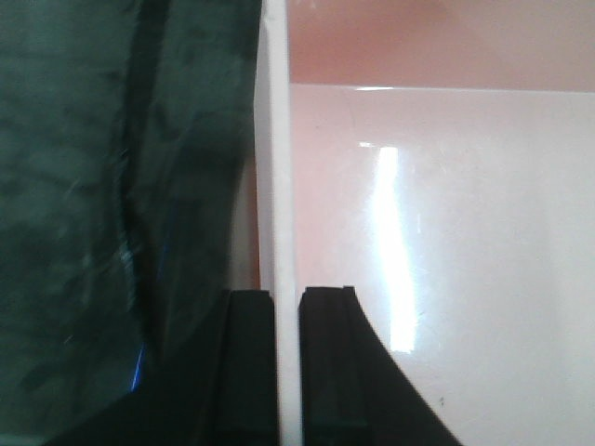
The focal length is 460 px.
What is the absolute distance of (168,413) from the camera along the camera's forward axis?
0.222 feet

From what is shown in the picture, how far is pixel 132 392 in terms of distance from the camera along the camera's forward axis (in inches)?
2.93

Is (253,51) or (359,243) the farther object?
(253,51)

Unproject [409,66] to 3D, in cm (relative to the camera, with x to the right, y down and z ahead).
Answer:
(5.4, -6.0, 20.5)

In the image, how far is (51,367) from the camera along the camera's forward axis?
0.206 metres

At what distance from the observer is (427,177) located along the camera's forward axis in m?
0.207

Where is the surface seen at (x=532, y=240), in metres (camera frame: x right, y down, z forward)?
(0.108, 0.017, 0.204)

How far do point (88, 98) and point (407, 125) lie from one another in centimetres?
16.5

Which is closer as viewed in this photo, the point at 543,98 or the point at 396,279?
the point at 396,279

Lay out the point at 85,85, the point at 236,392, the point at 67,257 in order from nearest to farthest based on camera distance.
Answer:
1. the point at 236,392
2. the point at 67,257
3. the point at 85,85

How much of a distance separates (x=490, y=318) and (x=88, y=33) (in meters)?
0.249

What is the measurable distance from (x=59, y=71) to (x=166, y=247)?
11.3 cm

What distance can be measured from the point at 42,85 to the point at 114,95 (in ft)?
0.122

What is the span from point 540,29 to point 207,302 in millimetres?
190

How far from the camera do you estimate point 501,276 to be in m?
0.200

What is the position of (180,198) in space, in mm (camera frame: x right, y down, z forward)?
(-55, -2, 235)

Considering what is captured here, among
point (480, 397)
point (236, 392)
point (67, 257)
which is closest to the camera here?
point (236, 392)

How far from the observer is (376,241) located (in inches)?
7.84

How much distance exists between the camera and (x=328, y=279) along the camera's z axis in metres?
0.194

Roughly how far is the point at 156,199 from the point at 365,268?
0.110m

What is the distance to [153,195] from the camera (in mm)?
233

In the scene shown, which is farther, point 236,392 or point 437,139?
point 437,139

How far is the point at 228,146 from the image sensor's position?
0.813 ft
